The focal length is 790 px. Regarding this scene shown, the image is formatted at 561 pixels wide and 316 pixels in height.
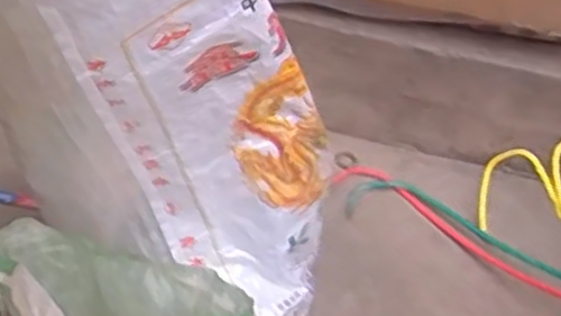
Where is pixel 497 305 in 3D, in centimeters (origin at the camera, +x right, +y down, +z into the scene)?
(19.9, 13.6, 76.9)

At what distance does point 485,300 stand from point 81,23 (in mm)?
489

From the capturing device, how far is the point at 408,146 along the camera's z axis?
842 mm

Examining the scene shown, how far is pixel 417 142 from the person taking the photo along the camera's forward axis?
2.744 ft

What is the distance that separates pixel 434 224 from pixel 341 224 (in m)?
0.097

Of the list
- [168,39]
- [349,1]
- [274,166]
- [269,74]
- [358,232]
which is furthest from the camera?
[358,232]

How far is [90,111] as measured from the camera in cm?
51.4

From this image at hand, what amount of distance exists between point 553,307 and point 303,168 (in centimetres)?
29.1

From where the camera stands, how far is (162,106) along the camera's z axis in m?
0.546

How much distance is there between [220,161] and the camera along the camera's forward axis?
611 mm

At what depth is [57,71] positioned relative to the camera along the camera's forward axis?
1.555 ft

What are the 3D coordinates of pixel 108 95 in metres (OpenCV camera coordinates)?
(-0.114, -0.041, 0.512)

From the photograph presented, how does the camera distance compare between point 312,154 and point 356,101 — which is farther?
point 356,101

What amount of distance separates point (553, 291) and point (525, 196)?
0.349 feet

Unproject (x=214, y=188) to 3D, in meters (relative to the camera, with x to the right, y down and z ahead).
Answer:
(-0.052, 0.024, 0.625)

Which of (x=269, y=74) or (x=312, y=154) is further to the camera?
(x=312, y=154)

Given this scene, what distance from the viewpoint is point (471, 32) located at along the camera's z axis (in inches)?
28.92

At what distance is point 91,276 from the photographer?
0.454m

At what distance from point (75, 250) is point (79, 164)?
0.325 feet

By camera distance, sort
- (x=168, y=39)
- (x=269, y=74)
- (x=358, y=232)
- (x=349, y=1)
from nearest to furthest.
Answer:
(x=168, y=39)
(x=269, y=74)
(x=349, y=1)
(x=358, y=232)

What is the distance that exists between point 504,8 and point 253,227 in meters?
0.289

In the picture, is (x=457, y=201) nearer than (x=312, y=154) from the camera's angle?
No

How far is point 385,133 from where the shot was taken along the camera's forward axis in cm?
83.9
